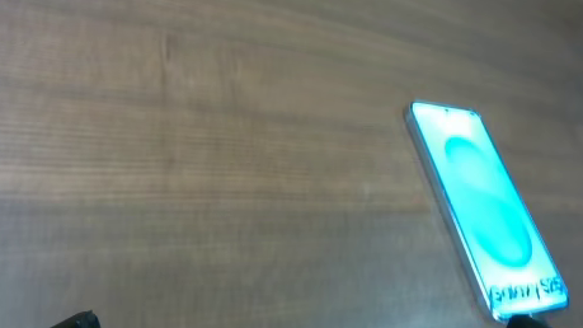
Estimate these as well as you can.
Point <530, 40> has a depth from the camera of 47 centimeters.
Point <357, 179> lies at roughly 23 centimeters from the camera.
From the lens, point <374, 104> is about 27 centimeters away.
